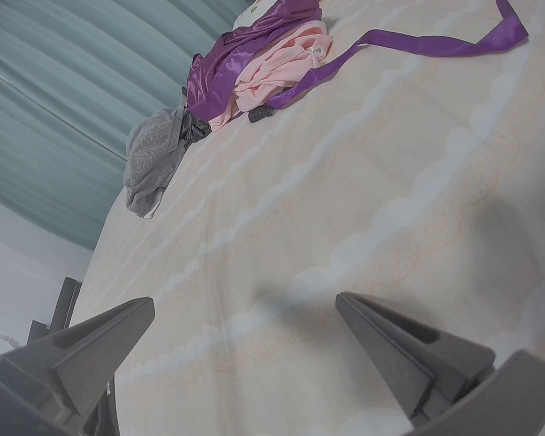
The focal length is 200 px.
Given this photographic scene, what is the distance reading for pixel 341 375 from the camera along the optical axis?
0.255 ft

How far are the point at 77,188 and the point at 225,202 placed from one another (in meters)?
2.221

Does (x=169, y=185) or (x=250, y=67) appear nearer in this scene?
(x=250, y=67)

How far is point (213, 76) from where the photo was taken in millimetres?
245

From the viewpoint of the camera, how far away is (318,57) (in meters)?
0.187

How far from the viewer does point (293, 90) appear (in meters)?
0.191

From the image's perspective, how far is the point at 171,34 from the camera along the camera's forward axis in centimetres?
88.5

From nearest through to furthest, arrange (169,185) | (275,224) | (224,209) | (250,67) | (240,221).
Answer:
1. (275,224)
2. (240,221)
3. (224,209)
4. (250,67)
5. (169,185)

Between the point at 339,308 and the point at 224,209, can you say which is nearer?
the point at 339,308

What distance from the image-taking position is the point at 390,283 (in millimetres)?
85

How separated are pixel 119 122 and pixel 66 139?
558 mm

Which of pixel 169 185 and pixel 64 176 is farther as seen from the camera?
pixel 64 176

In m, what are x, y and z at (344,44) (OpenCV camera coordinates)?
(0.091, -0.194, 0.176)

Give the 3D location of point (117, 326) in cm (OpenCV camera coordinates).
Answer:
(-5.6, 4.2, 5.6)

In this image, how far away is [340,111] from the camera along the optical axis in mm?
150

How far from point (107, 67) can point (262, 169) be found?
5.341 ft

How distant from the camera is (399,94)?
0.384ft

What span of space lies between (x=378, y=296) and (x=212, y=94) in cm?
31.5

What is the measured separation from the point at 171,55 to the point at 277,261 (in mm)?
1568

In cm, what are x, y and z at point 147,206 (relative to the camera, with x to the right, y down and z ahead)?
(-24.8, -2.1, 34.9)

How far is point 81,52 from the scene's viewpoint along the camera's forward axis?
68.3 cm

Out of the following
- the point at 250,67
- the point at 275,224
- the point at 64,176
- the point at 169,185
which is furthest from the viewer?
the point at 64,176

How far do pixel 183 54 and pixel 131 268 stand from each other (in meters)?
1.446
